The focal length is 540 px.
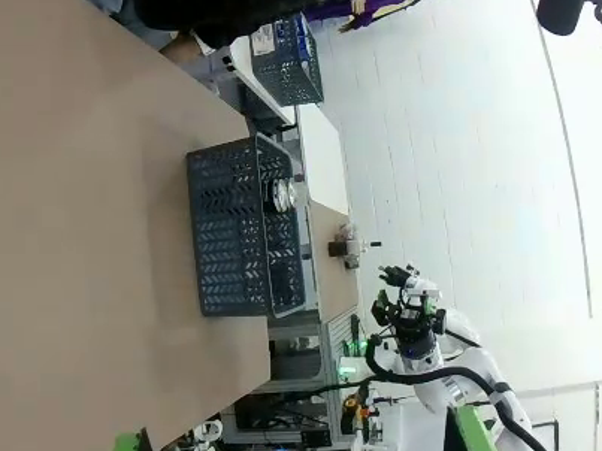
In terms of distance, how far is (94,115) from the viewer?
0.632 m

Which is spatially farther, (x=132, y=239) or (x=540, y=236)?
(x=540, y=236)

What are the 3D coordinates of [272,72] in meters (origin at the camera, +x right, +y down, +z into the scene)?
(-0.083, -0.460, 1.576)

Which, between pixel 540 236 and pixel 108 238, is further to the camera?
pixel 540 236

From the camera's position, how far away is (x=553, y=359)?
3728 millimetres

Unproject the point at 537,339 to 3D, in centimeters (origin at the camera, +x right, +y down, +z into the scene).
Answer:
(180.9, 83.8, 378.9)

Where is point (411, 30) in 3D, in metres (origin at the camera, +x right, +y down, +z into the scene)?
(0.938, -1.672, 4.356)

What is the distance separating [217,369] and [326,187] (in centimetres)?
241.6

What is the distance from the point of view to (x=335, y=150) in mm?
3726

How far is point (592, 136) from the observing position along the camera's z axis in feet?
12.482

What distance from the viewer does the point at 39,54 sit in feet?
1.737

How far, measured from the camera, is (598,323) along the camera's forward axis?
363.5 cm

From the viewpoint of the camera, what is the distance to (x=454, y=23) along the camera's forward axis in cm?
424.7

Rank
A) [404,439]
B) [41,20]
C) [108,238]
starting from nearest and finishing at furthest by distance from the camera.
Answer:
[41,20] → [108,238] → [404,439]

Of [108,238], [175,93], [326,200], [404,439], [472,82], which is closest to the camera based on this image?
[108,238]

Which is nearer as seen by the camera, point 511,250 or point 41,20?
point 41,20

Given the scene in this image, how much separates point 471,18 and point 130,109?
418.0cm

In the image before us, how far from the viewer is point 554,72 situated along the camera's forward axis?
155.15 inches

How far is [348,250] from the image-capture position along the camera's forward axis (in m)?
3.380

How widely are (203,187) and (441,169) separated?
356.5 cm

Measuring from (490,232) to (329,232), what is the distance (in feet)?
5.178

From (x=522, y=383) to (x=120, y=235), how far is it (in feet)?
12.657

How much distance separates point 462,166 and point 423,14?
1379 millimetres
